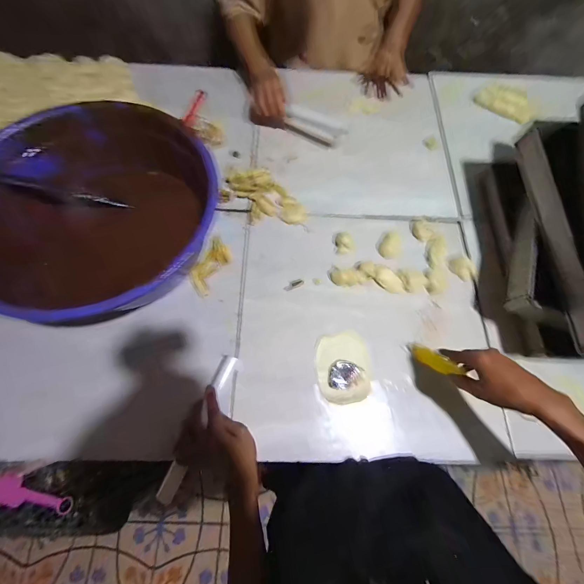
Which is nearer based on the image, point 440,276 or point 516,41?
point 440,276

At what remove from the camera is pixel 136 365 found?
49.6 centimetres

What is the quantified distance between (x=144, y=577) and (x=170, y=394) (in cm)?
119.0

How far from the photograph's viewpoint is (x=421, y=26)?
1.039m

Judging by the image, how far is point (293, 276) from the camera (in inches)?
22.62

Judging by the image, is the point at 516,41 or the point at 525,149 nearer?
the point at 525,149

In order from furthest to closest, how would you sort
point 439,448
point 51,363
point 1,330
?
point 51,363 → point 1,330 → point 439,448

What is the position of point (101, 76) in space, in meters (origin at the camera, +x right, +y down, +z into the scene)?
(-0.503, -0.570, 0.715)

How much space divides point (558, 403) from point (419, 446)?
221mm

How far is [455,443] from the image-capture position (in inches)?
18.70

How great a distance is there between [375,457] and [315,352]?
8.02 inches

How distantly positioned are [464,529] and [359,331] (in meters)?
0.303

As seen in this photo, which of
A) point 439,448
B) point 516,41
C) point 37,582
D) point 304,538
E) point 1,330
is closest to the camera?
point 304,538

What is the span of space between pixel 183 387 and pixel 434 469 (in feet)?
1.389

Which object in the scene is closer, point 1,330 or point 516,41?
point 1,330

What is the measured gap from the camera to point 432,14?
1.006 meters

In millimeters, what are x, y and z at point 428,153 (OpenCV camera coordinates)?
(352, -359, 699)

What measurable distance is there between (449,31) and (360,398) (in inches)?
53.93

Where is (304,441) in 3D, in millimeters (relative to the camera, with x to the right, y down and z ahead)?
(22, 251, 456)

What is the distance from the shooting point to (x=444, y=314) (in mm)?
555

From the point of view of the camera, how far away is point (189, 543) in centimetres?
114.3

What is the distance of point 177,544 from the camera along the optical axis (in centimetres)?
113.3

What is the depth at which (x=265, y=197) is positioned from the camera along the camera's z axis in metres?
0.627
